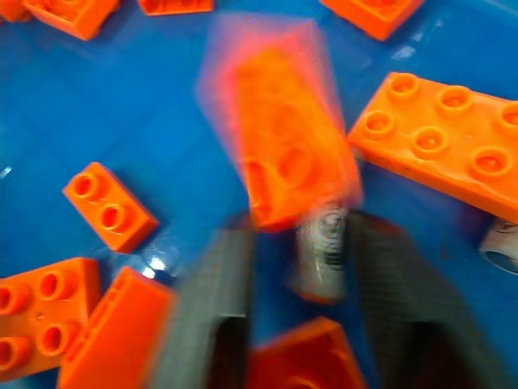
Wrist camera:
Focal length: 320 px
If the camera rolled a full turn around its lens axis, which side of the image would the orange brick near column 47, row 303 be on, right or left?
left

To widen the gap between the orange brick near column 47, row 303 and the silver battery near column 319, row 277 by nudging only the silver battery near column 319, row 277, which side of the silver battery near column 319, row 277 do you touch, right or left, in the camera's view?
left

